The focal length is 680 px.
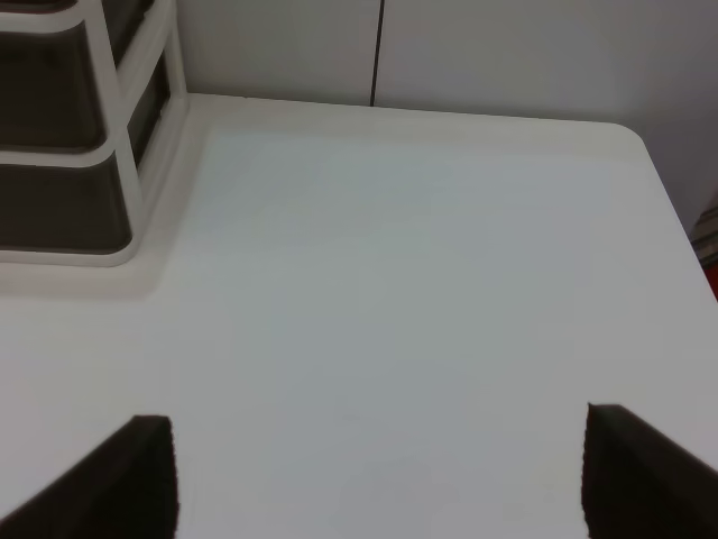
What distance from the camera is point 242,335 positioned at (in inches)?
17.54

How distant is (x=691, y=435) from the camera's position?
0.418 m

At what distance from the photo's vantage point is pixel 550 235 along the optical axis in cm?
54.0

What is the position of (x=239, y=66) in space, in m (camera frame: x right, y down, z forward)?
(-0.111, -0.184, 0.623)

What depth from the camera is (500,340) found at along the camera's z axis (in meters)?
0.460

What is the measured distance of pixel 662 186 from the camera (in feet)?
1.955

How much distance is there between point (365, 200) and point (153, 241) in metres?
0.166

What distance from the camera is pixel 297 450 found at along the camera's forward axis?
1.279ft

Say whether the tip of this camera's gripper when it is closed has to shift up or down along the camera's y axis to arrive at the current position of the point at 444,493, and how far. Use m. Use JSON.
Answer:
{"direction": "down", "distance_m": 0.093}

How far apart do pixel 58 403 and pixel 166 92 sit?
0.959 ft

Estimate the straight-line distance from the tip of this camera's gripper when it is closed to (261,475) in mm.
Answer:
277

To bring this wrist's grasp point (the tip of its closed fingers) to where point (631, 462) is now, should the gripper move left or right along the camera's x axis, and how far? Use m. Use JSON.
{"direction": "right", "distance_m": 0.039}

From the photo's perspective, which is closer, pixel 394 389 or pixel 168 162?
pixel 394 389

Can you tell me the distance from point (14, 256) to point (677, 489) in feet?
1.536

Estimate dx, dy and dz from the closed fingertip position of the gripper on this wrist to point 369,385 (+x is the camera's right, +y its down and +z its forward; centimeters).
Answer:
(0.2, 4.2, 30.5)

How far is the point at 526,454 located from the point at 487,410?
3.5 centimetres

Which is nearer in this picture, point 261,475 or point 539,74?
point 261,475

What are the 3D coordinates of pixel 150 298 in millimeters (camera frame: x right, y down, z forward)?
(-141, 19, 460)

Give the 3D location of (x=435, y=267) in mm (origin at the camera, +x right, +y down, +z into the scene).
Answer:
(55, -2, 504)

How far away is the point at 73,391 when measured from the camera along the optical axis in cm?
40.7

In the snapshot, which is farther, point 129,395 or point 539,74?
point 539,74

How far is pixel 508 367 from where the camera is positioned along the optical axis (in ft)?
1.456

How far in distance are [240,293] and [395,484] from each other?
170 mm

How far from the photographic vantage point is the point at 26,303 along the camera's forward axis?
449mm

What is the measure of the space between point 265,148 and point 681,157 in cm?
42.6
